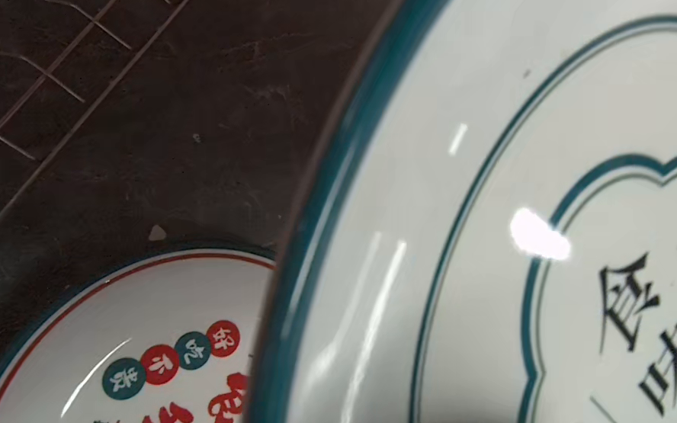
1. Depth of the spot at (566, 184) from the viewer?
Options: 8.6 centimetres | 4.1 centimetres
8.6 centimetres
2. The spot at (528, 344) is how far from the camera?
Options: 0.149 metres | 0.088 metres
0.088 metres
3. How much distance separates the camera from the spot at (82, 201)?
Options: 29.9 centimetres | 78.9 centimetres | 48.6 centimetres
29.9 centimetres
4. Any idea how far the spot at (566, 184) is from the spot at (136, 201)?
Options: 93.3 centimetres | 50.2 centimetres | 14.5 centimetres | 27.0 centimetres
27.0 centimetres
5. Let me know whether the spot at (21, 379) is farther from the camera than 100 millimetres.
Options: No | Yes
Yes
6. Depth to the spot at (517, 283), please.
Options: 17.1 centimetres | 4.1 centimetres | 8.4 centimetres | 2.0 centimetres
8.4 centimetres
